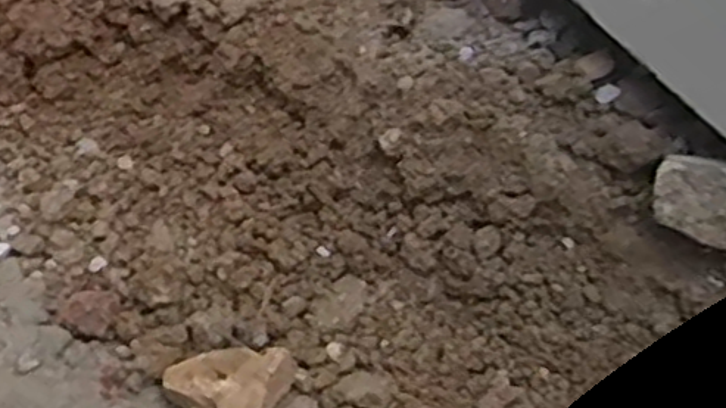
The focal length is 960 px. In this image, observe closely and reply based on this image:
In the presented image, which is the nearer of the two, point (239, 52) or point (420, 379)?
point (420, 379)

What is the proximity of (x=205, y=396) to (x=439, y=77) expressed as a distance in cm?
26.7

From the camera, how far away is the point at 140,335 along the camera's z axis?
650mm

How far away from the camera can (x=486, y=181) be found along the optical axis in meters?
0.649

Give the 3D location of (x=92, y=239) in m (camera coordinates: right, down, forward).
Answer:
(-0.196, 0.026, 0.702)

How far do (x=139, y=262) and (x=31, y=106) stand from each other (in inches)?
6.22

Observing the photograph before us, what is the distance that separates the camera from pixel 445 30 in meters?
0.708

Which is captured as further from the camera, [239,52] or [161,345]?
[239,52]

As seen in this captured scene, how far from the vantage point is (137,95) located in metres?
0.745

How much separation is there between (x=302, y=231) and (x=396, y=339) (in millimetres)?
105

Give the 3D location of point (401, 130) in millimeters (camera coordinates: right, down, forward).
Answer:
(26, -51, 665)

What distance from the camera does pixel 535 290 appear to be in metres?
0.631

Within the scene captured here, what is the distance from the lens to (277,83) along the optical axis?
71.6cm

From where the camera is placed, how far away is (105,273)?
681 millimetres

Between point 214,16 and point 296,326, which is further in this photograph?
point 214,16

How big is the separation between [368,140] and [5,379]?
285 millimetres

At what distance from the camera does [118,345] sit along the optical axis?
2.133 feet

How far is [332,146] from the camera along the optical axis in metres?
0.702

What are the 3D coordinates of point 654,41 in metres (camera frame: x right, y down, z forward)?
(0.177, -0.098, 0.581)

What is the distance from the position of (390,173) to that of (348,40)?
0.354ft
